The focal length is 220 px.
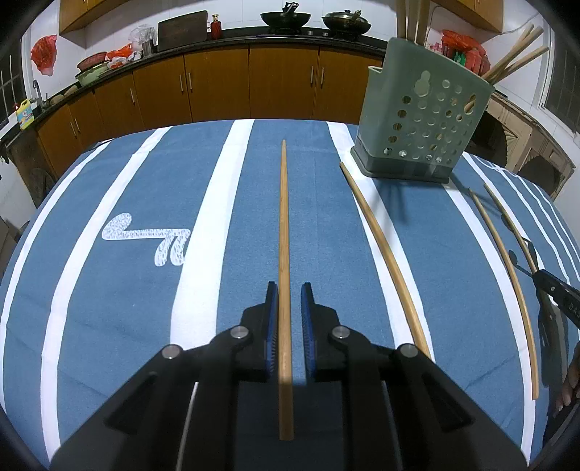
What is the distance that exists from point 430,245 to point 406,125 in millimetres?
110

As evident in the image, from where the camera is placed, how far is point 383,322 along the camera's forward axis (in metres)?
0.120

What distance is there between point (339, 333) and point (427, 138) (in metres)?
0.206

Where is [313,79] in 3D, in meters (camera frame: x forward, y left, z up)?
(1.030, -0.136, 0.892)

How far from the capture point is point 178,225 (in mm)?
161

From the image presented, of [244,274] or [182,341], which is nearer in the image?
[182,341]

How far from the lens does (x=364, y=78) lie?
100.5 cm

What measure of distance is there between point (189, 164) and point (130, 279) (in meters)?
0.139

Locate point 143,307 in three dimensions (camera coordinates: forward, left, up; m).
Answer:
(0.116, 0.094, -0.046)

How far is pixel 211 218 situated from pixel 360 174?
15.2 centimetres

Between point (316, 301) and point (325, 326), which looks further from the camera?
point (316, 301)

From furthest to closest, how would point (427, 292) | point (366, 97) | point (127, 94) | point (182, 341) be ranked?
point (127, 94)
point (366, 97)
point (427, 292)
point (182, 341)

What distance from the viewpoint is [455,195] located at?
0.695 ft

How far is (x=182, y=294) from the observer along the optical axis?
12.5cm

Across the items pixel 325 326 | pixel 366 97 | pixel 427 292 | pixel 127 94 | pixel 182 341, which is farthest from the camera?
pixel 127 94

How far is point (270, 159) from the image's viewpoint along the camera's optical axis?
22.1 centimetres

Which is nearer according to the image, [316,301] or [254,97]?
[316,301]

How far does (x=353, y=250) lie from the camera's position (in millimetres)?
154

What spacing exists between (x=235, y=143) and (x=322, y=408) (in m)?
0.264

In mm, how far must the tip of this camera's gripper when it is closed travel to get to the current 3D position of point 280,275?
13

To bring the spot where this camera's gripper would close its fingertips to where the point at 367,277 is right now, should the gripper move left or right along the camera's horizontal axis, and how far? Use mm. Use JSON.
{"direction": "right", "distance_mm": 52}

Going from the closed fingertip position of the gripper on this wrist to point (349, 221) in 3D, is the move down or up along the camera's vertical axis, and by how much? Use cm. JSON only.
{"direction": "up", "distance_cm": 4.6}

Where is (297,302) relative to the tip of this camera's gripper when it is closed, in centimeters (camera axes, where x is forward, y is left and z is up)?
(-0.3, -0.5, -0.5)

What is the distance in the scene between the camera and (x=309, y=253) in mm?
151

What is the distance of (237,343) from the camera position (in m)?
0.071

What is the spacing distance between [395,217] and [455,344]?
117 millimetres

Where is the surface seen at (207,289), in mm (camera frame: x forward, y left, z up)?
(129, 51, -33)
